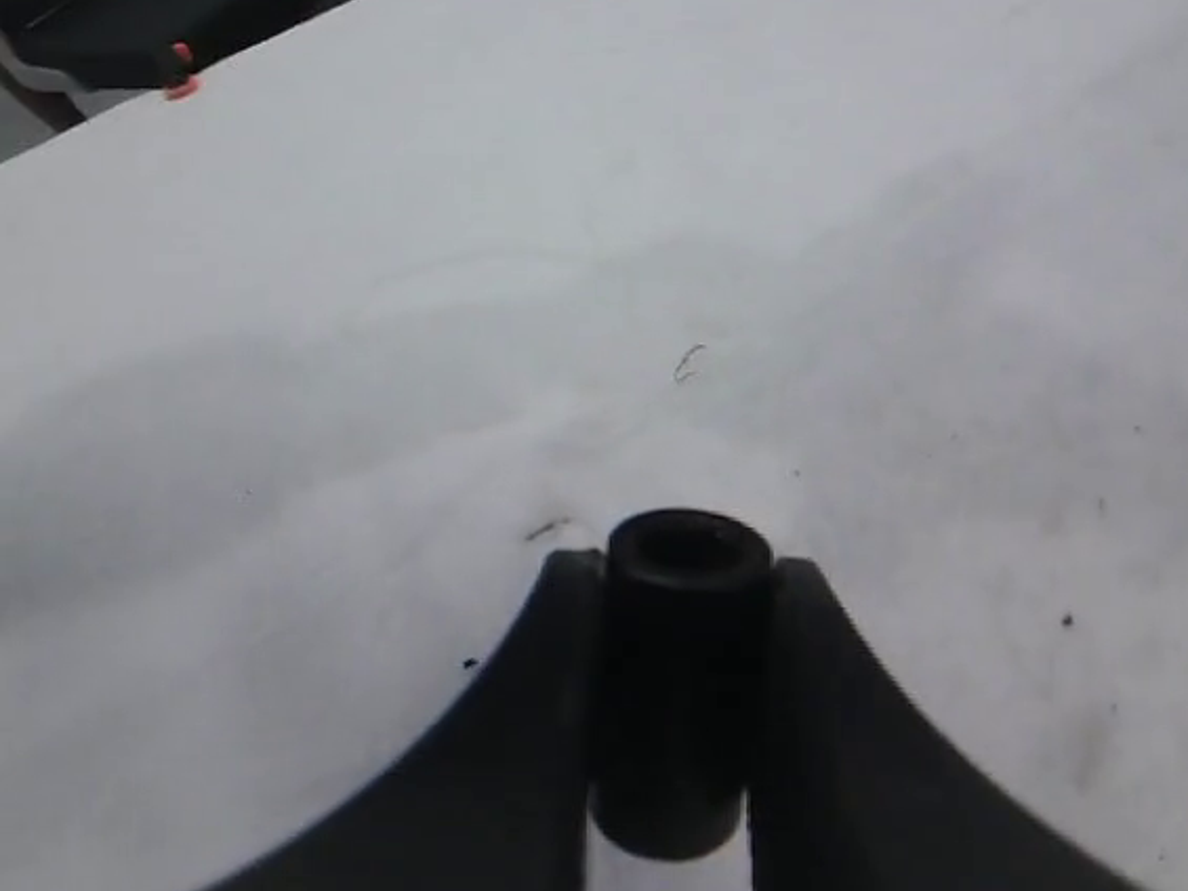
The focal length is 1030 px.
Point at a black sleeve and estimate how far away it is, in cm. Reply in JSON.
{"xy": [678, 711], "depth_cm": 10.6}
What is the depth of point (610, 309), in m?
0.36
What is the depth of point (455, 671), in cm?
27.2
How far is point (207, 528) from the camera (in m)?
0.33
